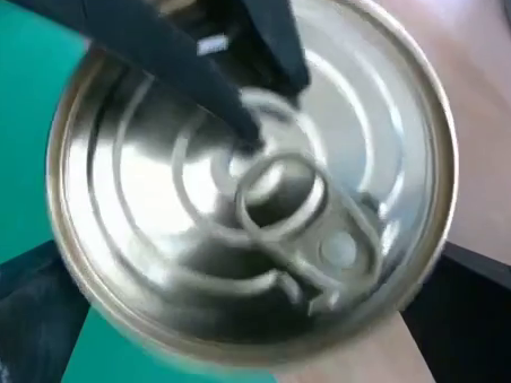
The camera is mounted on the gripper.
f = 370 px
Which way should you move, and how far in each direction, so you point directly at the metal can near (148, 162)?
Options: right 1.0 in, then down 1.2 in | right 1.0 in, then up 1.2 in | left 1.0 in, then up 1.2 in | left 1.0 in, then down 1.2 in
left 1.0 in, then up 1.2 in

